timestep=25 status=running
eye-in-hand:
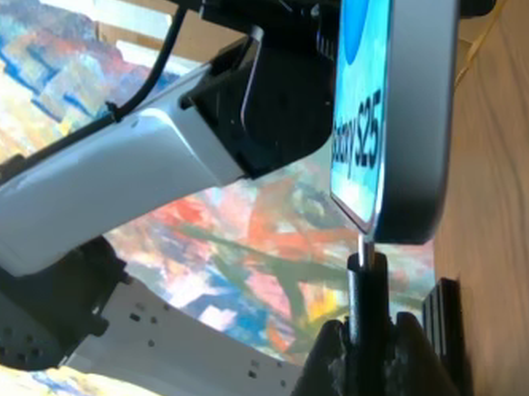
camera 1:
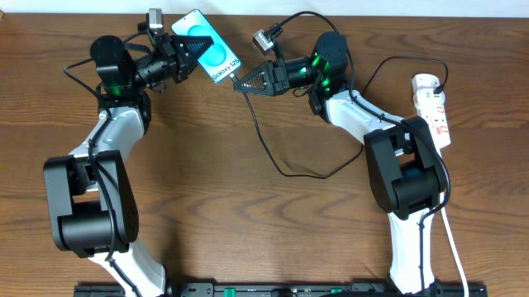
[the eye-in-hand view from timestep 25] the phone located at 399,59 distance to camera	5.1 cm.
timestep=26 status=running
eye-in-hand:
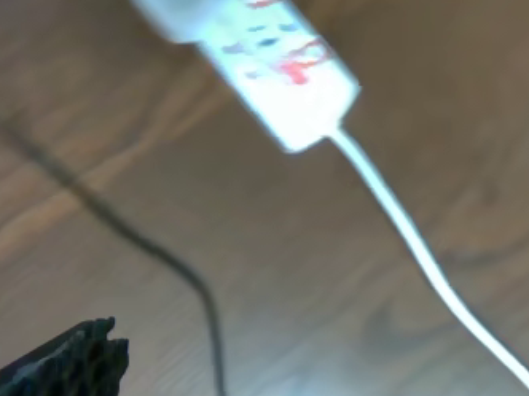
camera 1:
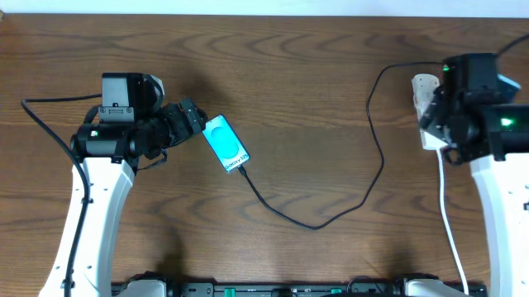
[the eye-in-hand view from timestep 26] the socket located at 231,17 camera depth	34.8 cm.
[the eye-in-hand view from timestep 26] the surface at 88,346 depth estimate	9.1 cm.
